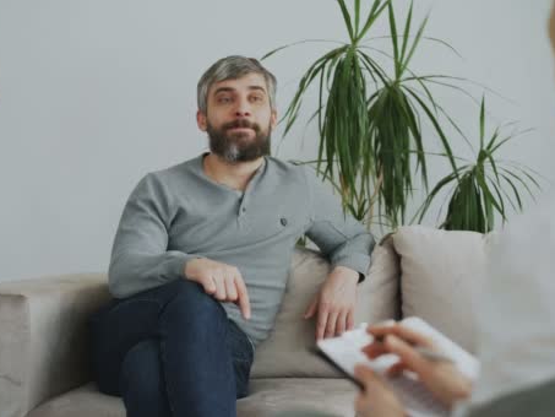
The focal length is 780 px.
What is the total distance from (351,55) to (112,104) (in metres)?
1.01

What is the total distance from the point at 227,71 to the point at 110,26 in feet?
3.28

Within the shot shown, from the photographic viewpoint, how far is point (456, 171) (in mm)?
2509

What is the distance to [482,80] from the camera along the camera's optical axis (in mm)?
2807

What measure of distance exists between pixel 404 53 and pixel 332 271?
100 centimetres

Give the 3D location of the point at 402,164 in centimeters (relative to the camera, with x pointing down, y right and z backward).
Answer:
(-14, 41, -257)

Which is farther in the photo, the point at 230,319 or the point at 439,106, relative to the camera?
the point at 439,106

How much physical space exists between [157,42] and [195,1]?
21 centimetres

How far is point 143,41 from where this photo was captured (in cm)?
297

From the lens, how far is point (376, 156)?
101 inches

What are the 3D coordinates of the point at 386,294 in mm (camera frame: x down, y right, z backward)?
(235, 296, -2118)

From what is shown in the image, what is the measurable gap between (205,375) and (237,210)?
25.4 inches

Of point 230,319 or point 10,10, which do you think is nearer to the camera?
point 230,319

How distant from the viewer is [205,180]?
7.01 ft

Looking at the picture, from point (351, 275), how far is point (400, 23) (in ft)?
3.99

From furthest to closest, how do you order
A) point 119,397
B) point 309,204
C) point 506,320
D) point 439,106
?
point 439,106 → point 309,204 → point 119,397 → point 506,320

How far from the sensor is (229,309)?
1.96 metres

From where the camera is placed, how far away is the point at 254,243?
2075 millimetres

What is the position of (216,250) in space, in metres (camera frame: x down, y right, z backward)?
(0.11, -0.16, -2.06)

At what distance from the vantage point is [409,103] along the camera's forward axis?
8.78ft

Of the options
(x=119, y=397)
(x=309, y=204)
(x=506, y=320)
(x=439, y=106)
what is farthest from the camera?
(x=439, y=106)

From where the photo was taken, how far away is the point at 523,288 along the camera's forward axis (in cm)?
55

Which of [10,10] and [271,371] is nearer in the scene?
[271,371]
